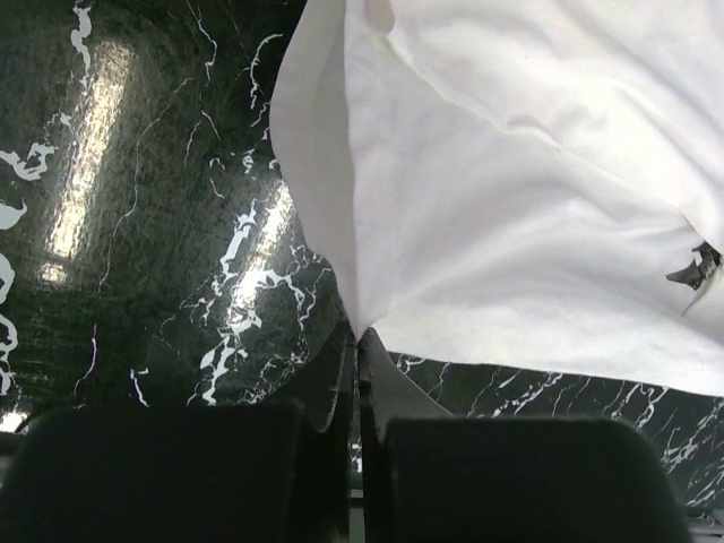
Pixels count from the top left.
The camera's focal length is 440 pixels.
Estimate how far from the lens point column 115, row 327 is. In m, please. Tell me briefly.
Maybe 0.266 m.
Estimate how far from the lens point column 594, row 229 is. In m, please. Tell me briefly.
Maybe 0.327 m.
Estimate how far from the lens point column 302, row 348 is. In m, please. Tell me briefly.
Maybe 0.315 m.
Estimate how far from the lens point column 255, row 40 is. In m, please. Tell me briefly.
Maybe 0.223 m.
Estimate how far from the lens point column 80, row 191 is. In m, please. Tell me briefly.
Maybe 0.228 m.
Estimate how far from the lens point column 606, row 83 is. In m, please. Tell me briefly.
Maybe 0.283 m.
